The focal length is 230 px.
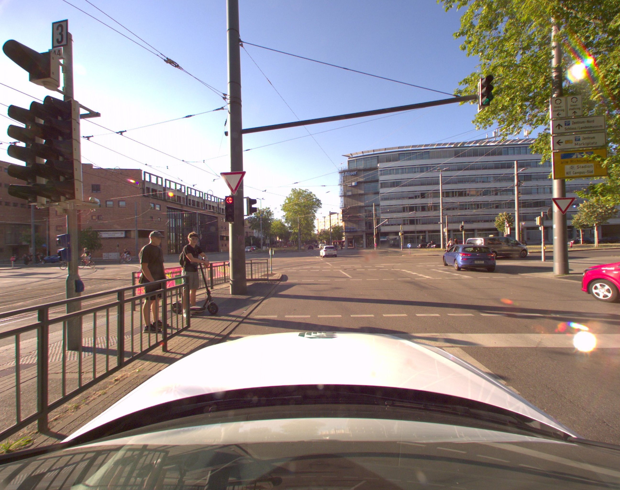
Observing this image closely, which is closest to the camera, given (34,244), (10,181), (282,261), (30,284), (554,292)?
(554,292)

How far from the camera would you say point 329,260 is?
22464mm

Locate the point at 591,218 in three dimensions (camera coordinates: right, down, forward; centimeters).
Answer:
(3134, -281, 2620)

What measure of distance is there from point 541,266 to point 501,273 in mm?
3897

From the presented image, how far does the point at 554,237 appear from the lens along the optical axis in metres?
57.9

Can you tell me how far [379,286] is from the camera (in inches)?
330

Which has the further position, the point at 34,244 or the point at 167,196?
the point at 167,196

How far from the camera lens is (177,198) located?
66733 millimetres

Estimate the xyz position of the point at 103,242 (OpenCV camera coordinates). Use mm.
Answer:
(-47273, -325, 52078)

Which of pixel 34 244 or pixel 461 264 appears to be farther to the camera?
pixel 34 244

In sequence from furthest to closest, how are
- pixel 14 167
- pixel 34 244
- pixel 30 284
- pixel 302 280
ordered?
pixel 34 244 → pixel 30 284 → pixel 302 280 → pixel 14 167

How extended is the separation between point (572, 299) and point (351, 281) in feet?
20.9

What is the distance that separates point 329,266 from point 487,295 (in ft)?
34.8

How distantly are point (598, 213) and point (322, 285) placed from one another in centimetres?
3746

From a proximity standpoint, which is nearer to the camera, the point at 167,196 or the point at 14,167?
the point at 14,167

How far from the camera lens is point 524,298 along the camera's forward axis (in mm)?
6389

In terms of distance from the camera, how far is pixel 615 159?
898cm

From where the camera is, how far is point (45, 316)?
19.2ft

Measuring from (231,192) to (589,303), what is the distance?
33.1 feet

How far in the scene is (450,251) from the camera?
14703mm

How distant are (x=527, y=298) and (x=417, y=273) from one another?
18.1 feet

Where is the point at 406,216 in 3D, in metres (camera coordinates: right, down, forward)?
(23.26, -6.75, 58.84)

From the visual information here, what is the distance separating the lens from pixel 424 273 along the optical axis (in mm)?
11691
